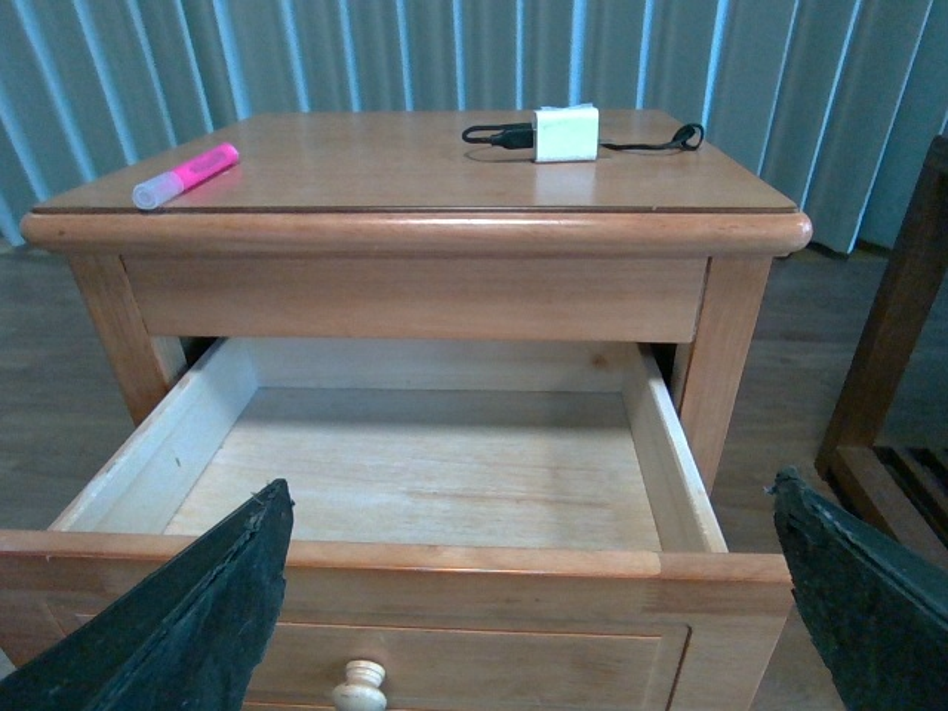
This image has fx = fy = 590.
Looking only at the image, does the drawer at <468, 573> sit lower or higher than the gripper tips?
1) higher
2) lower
2
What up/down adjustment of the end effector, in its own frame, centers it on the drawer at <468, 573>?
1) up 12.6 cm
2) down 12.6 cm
2
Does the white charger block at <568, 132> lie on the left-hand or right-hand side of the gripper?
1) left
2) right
2
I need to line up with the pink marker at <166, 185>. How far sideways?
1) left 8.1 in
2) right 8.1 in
1
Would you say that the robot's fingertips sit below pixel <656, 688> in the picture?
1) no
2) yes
1
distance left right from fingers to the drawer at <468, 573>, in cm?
left 1.1 cm
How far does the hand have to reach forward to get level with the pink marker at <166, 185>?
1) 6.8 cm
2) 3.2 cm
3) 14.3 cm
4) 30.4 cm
4
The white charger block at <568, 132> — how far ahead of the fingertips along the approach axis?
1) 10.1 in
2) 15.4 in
2
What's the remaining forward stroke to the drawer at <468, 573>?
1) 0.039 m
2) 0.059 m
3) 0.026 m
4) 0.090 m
4
